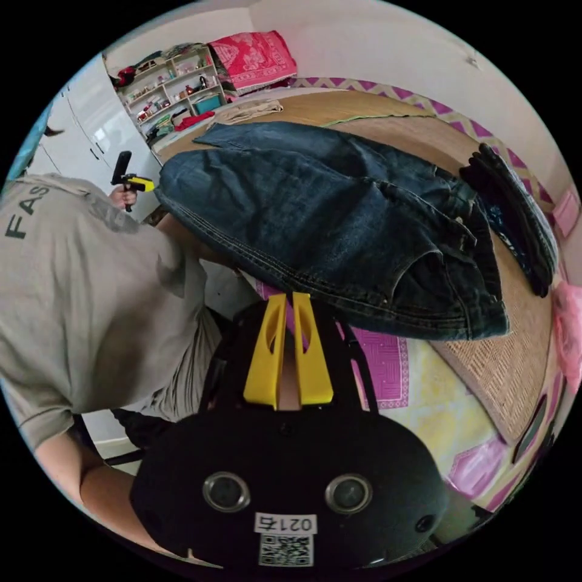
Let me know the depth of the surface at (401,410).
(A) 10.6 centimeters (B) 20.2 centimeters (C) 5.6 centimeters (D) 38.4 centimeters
B
